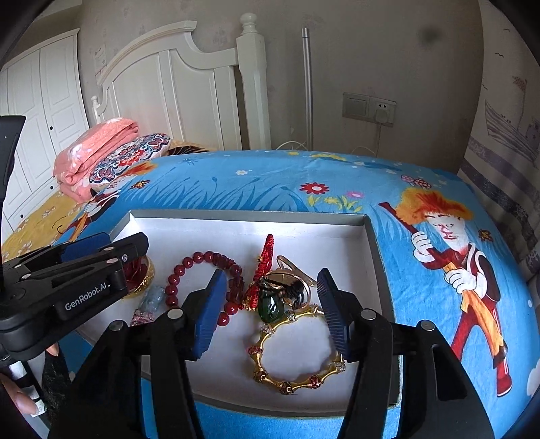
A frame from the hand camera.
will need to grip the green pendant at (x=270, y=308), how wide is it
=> 1.9 centimeters
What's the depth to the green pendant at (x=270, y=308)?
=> 13.6 centimeters
